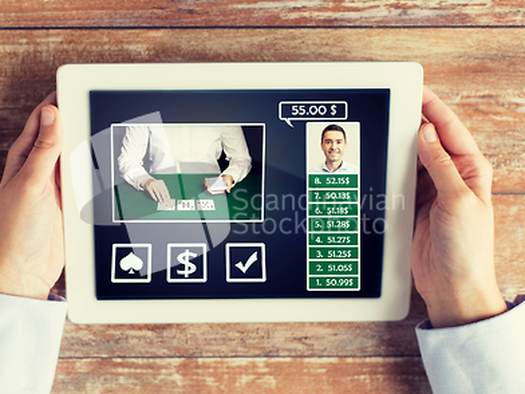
width of the white tablet bezel at <241, 81>? roughly 24.2 centimetres
Is the tablet computer at <239, 192> small enough across to fit a 40 centimetres opening? Answer yes or no. yes
What depth does the camera see the white tablet bezel at <241, 81> at? roughly 33.8 centimetres
What's the straight distance from the white tablet bezel at <241, 81> over to the tablet computer at <239, 192>? roughly 7.5 centimetres
